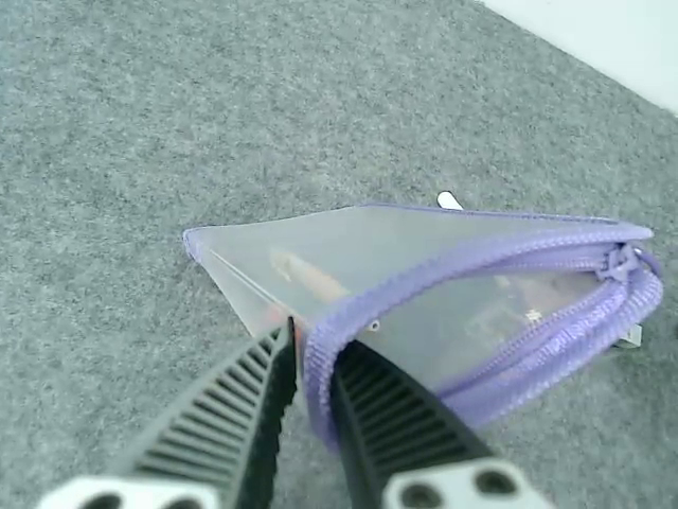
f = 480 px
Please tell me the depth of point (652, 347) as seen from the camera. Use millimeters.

approx. 367mm

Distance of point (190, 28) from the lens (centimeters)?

approx. 35.2cm

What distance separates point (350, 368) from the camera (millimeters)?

approx. 114mm

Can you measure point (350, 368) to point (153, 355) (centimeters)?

approx. 18.9cm

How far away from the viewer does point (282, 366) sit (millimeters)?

approx. 117mm

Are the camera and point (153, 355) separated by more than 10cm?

yes

